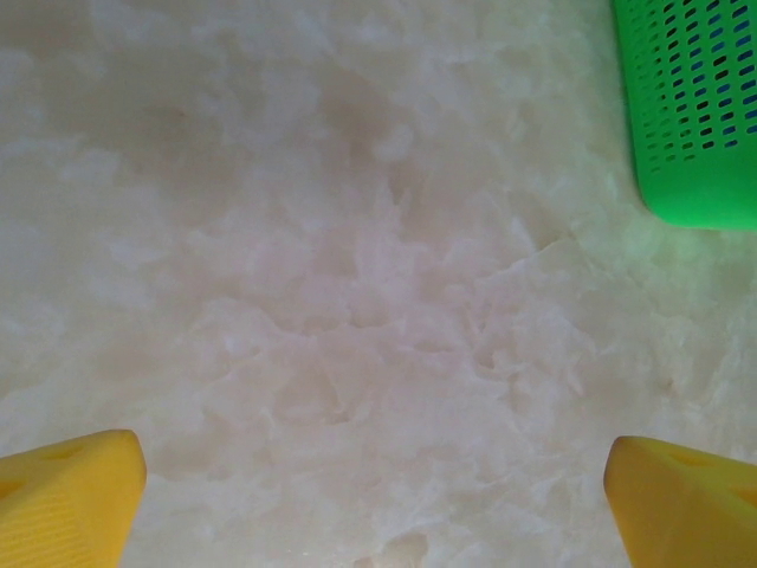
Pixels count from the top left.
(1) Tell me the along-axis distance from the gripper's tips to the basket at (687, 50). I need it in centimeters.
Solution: Close to 23.5 centimeters.
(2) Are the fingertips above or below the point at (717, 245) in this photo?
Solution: In the photo, the fingertips are below the point at (717, 245).
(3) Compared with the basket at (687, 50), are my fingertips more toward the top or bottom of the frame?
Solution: The fingertips are nearer the bottom of the frame than the basket at (687, 50).
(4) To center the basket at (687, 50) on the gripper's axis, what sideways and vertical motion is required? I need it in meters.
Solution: Move 0.183 meters to the right and 0.079 meters up.
